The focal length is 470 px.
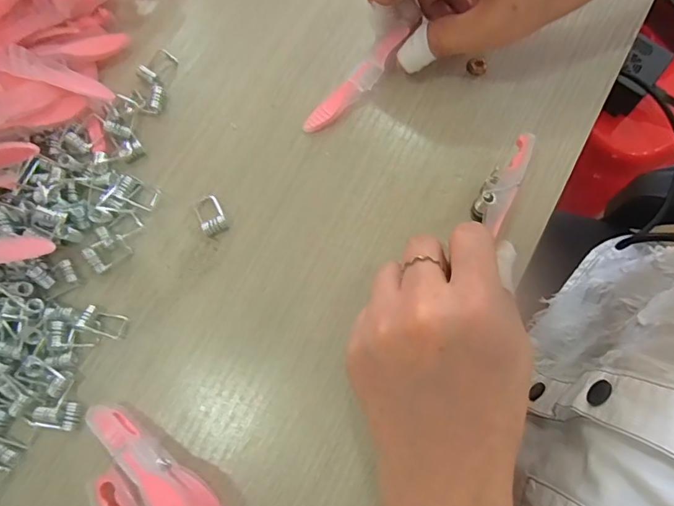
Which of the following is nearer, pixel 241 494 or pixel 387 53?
pixel 241 494

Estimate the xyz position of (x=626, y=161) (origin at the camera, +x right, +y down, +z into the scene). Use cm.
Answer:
(34.4, -10.8, 54.1)

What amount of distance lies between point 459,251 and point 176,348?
0.517 feet

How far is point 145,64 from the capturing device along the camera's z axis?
30.0 centimetres

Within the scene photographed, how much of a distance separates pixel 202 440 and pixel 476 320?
0.152 meters

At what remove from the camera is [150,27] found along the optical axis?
307 millimetres

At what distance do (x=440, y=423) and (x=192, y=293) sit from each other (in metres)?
0.150

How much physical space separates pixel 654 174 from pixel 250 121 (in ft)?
1.098

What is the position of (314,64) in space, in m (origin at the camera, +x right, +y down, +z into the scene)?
(-0.013, -0.114, 0.290)

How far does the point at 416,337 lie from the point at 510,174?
0.107 m

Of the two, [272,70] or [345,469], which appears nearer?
[345,469]

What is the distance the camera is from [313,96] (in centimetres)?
28.4

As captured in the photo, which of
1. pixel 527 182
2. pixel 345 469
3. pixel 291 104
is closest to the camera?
pixel 345 469

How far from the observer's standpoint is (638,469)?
0.188m

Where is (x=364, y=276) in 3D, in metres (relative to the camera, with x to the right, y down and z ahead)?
(0.015, 0.013, 0.253)

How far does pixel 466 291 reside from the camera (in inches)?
7.22

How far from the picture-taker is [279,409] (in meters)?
0.243

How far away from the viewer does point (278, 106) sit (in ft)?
0.939

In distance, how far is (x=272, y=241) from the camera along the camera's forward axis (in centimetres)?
26.4

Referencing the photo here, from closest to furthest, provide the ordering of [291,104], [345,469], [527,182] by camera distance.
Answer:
[345,469] → [527,182] → [291,104]

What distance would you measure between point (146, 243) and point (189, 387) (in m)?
0.082

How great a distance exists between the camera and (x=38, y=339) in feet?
0.832

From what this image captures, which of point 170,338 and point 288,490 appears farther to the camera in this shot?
point 170,338
